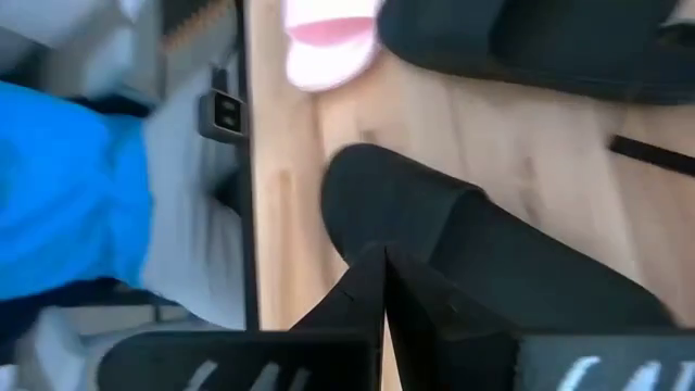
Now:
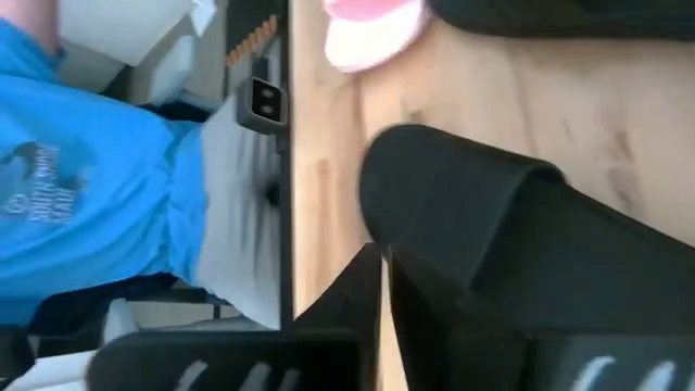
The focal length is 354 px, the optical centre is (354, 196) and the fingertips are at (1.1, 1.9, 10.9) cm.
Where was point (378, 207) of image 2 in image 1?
[340, 219]
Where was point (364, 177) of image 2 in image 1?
[325, 190]
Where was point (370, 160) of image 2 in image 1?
[331, 175]
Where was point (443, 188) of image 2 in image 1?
[397, 204]
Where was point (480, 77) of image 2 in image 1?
[423, 105]
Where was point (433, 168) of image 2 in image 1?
[388, 187]
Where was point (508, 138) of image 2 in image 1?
[446, 160]
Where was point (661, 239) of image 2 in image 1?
[569, 251]
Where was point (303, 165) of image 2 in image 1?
[264, 174]
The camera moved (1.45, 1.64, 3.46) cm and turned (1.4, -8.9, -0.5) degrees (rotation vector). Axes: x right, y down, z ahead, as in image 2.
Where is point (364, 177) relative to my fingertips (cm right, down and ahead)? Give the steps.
Match in image 1: (325, 190)
Lens distortion: small
Without the rotation = (325, 190) rotated by (-1.4, 8.9, 0.5) degrees = (380, 199)
Disparity in y = 199 - 177 = 22 px
Pixels from centre = 199 - 196 = 3 px
Depth = (focal length × move down - pixels from centre × move ahead) / disparity = (354 × 1.64 - 3 × 3.46) / 22 = (580.56 - 10.38) / 22 = 570.18 / 22 = 25.9 cm
Right of the camera = (x - centre x) × depth / focal length = (364 - 354) × 25.9 / 354 = 0.7 cm
Down from the camera = (y - centre y) × depth / focal length = (177 - 196) × 25.9 / 354 = -1.4 cm
From the fingertips = (right, down, depth) - fingertips = (0.7, -1.4, 25.9) - (1.1, 1.9, 10.9) = (-0.4, -3.3, 15.0) cm
Between the fingers? no
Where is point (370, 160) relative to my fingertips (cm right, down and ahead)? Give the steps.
Match in image 1: (331, 175)
Lens distortion: small
Without the rotation = (331, 175) rotated by (-1.4, 8.9, 0.5) degrees = (386, 184)
Disparity in y = 184 - 160 = 24 px
Pixels from centre = 184 - 196 = -12 px
Depth = (focal length × move down - pixels from centre × move ahead) / disparity = (354 × 1.64 - (-12) × 3.46) / 24 = (580.56 - (-41.52)) / 24 = 622.08 / 24 = 25.9 cm
Right of the camera = (x - centre x) × depth / focal length = (370 - 354) × 25.9 / 354 = 1.2 cm
Down from the camera = (y - centre y) × depth / focal length = (160 - 196) × 25.9 / 354 = -2.6 cm
From the fingertips = (right, down, depth) - fingertips = (1.2, -2.6, 25.9) - (1.1, 1.9, 10.9) = (0.1, -4.5, 15.0) cm
Between the fingers? no
